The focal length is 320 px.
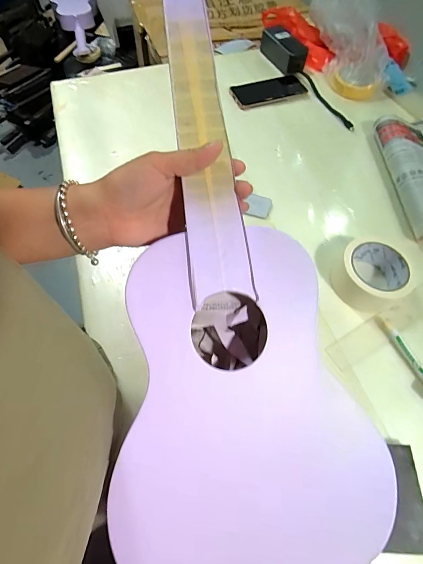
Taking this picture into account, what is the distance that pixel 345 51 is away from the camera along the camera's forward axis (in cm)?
68.8

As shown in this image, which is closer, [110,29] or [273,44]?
[273,44]

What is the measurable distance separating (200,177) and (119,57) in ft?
4.747

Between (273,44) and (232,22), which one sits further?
(232,22)

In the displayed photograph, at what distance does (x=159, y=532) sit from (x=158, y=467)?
1.65 inches

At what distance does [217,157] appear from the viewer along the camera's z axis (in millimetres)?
244

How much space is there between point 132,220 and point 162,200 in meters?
0.031

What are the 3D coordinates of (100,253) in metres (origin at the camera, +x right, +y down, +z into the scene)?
(-0.177, -0.046, 0.499)

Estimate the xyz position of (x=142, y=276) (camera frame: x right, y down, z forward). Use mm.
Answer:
(-54, -5, 245)

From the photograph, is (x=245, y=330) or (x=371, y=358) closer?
(x=245, y=330)

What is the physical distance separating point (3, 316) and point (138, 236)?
132mm

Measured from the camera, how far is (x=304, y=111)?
0.657 metres

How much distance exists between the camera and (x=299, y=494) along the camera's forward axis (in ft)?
0.826

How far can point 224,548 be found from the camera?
9.36 inches

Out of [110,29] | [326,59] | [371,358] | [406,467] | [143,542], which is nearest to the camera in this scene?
[143,542]

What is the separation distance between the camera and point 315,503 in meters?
0.250

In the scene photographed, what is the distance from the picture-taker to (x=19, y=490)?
135 mm

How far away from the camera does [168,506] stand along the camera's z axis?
0.780 feet

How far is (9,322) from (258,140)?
619mm

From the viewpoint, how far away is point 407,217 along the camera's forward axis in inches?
20.47

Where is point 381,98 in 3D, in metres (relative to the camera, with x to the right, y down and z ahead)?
(0.374, -0.407, 0.697)

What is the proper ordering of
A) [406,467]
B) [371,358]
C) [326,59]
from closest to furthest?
[406,467]
[371,358]
[326,59]

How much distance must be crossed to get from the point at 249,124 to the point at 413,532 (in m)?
0.678
